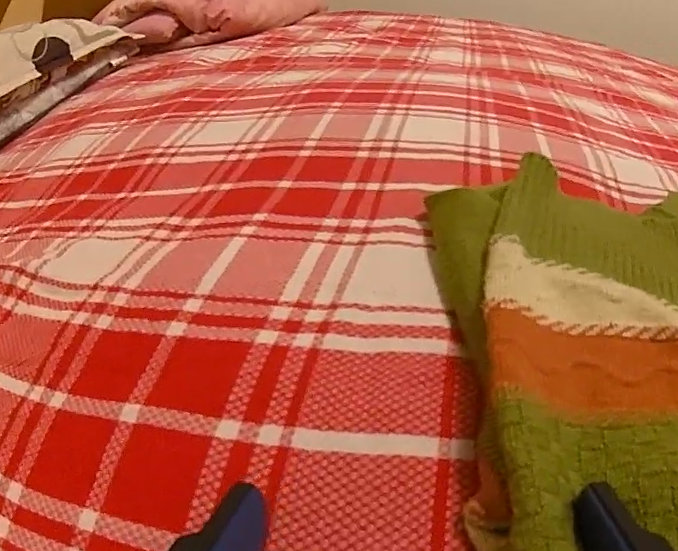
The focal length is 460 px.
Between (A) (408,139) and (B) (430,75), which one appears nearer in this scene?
(A) (408,139)

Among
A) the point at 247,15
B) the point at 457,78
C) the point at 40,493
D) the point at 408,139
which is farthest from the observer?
the point at 247,15

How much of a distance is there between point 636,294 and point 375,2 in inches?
74.64

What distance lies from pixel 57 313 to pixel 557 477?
21.5cm

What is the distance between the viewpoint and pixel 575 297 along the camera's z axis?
149mm

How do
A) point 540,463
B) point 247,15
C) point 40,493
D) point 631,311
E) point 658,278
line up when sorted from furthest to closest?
point 247,15 > point 658,278 > point 631,311 > point 40,493 > point 540,463

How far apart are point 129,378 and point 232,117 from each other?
0.901 ft

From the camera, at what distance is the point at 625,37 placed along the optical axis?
1.552 meters

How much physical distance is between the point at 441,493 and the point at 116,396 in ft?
0.393

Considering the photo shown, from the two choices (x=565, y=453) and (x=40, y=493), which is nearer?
(x=565, y=453)

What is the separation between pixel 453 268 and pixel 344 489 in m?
0.101

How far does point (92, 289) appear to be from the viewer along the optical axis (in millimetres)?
202

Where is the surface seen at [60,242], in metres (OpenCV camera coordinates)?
(-0.171, -0.028, 0.245)

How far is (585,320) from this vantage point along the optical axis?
0.140 m

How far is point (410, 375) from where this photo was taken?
15.0 centimetres

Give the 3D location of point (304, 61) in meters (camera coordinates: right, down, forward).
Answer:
(-0.053, -0.273, 0.539)

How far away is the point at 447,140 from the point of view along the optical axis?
310 millimetres

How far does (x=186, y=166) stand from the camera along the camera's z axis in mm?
307

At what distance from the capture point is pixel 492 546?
9.5 centimetres

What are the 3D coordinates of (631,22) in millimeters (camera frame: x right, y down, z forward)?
(1191, -1213, 1509)

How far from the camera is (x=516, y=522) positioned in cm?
8.5

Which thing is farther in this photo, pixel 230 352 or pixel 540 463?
pixel 230 352

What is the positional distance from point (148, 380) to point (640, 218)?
0.273 m
